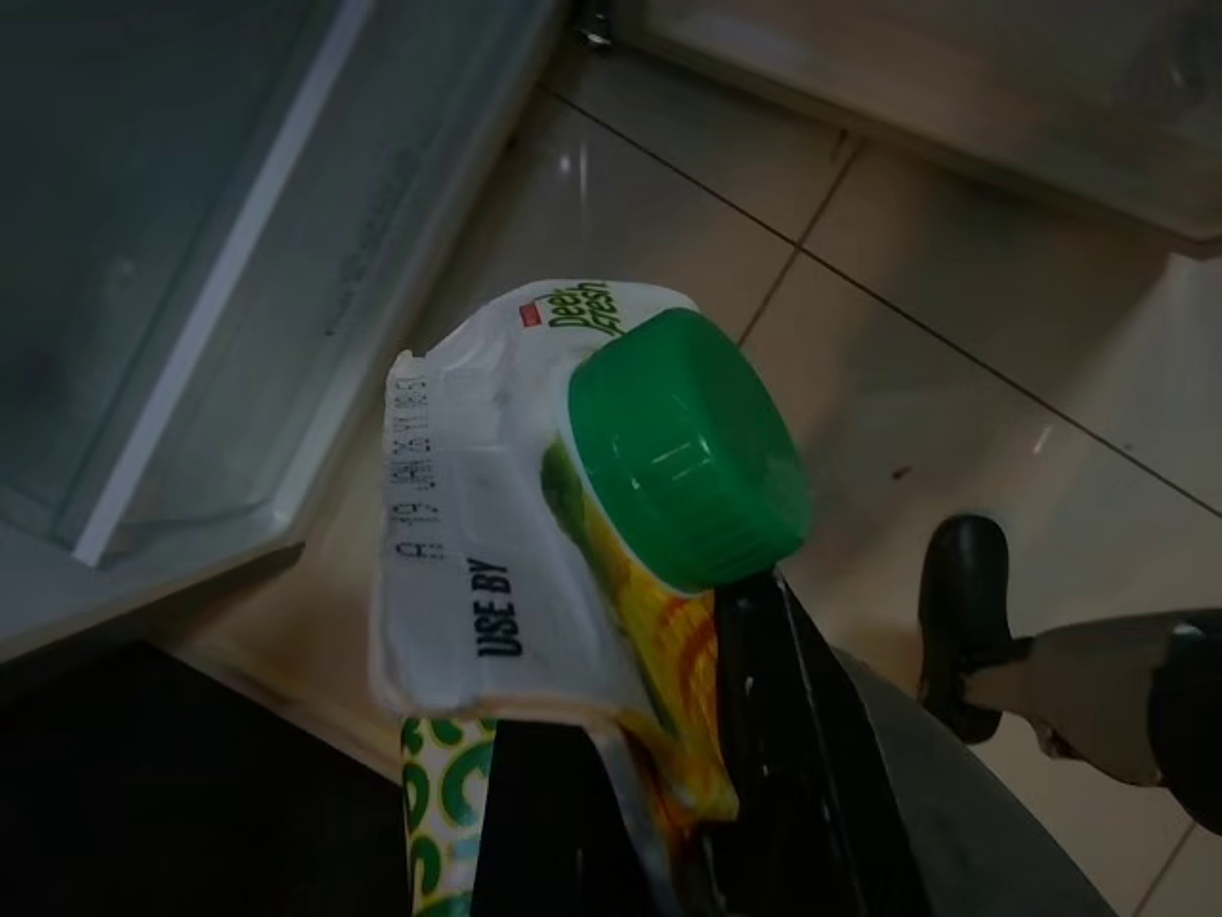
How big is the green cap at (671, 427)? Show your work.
Actual size ~ 2.7 cm
Opposite edges: (618, 339), (758, 571)
Apparent size = sqrt((758 - 618)**2 + (571 - 339)**2) = 271 px
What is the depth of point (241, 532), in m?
0.533
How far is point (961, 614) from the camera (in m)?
0.650
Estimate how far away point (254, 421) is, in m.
0.526
